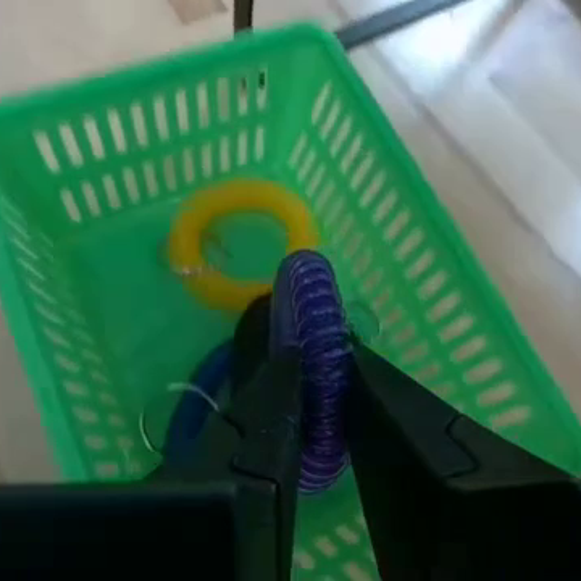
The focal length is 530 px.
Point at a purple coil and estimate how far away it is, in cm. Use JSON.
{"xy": [309, 317], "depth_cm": 10.5}
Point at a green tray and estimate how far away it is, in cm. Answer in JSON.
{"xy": [83, 155], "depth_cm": 16.0}
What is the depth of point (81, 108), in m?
0.147
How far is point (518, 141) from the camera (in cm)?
23.2
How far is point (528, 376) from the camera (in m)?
0.133
